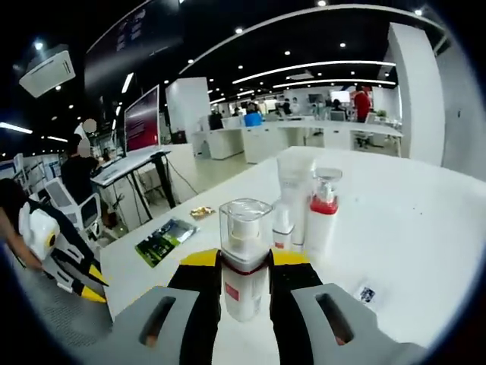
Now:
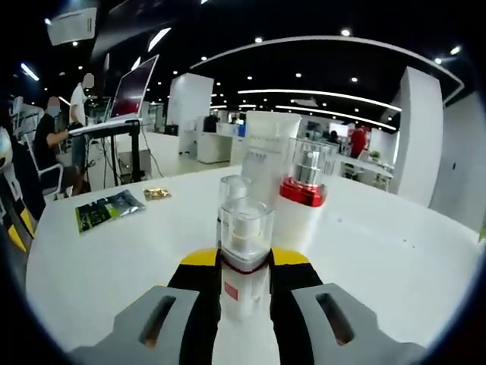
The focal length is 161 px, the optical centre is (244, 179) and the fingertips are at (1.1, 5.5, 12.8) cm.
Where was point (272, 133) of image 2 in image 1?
[299, 168]
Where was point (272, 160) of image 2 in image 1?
[301, 187]
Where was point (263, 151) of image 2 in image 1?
[294, 181]
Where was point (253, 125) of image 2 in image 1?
[284, 164]
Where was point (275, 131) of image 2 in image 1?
[300, 167]
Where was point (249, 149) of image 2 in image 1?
[284, 180]
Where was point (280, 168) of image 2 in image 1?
[307, 191]
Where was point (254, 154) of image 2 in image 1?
[288, 183]
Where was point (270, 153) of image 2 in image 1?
[299, 182]
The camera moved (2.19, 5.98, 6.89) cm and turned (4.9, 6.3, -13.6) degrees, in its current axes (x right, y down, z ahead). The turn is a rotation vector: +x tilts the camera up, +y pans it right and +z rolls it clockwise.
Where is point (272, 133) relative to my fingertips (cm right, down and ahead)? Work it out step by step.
In image 1: (299, 168)
Lens distortion: small
With the camera's turn undone = (299, 168) rotated by (-4.9, -6.3, 13.6) degrees = (279, 193)
Parallax in y = 193 - 133 = 60 px
Pixels from centre = 193 - 179 = 14 px
Depth = (focal length · move down - pixels from centre · move ahead) / parallax = (161 · 5.98 - 14 · 6.89) / 60 = (962.78 - 96.46) / 60 = 866.32 / 60 = 14.4 cm
Right of the camera ≈ 2.7 cm
Down from the camera ≈ -4.3 cm
Offset = (right, down, depth) - fingertips = (2.7, -4.3, 14.4) - (1.1, 5.5, 12.8) = (1.6, -9.8, 1.6) cm
Between the fingers? no
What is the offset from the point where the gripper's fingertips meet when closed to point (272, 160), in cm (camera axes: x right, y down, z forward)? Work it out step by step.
In image 1: (301, 187)
Lens distortion: small
With the camera's turn undone = (301, 187) rotated by (-4.9, -6.3, 13.6) degrees = (277, 211)
Parallax in y = 211 - 160 = 51 px
Pixels from centre = 211 - 179 = 32 px
Depth = (focal length · move down - pixels from centre · move ahead) / parallax = (161 · 5.98 - 32 · 6.89) / 51 = (962.78 - 220.48) / 51 = 742.3 / 51 = 14.6 cm
Right of the camera = (x - centre x) · depth / focal length = (272 - 244) · 14.6 / 161 = 2.5 cm
Down from the camera = (y - centre y) · depth / focal length = (160 - 179) · 14.6 / 161 = -1.7 cm
Offset = (right, down, depth) - fingertips = (2.5, -1.7, 14.6) - (1.1, 5.5, 12.8) = (1.4, -7.2, 1.8) cm
Between the fingers? no
